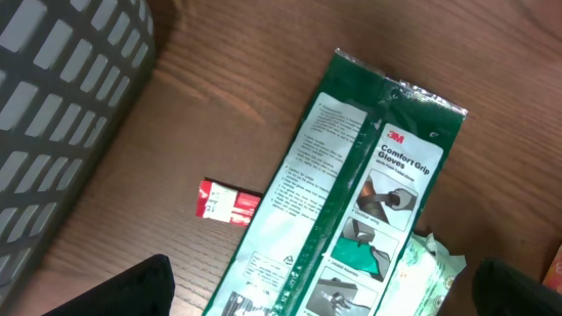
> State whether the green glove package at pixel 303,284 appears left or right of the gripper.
left
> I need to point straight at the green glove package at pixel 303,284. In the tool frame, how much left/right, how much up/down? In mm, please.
left by 14 millimeters, down by 151 millimeters
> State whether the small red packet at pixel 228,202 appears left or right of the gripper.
left
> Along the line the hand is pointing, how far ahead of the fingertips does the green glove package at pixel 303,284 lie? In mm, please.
approx. 136 millimeters
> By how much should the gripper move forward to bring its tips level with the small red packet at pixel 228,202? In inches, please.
approx. 7.2 inches
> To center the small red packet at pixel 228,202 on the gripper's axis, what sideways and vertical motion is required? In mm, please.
left by 84 millimeters, down by 99 millimeters
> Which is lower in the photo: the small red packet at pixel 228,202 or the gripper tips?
the gripper tips
